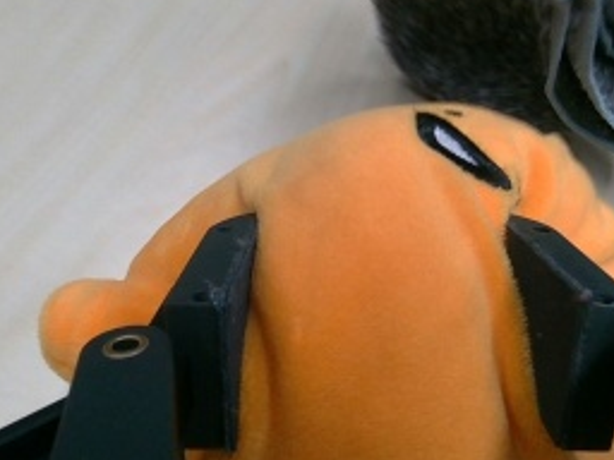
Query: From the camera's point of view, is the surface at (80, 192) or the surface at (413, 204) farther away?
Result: the surface at (80, 192)
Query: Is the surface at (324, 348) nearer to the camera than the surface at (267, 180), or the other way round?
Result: the surface at (324, 348)
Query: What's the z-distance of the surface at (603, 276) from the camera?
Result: 7.6 centimetres
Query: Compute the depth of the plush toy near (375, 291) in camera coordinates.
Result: 9.0 centimetres
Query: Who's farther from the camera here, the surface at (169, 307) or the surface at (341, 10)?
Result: the surface at (341, 10)
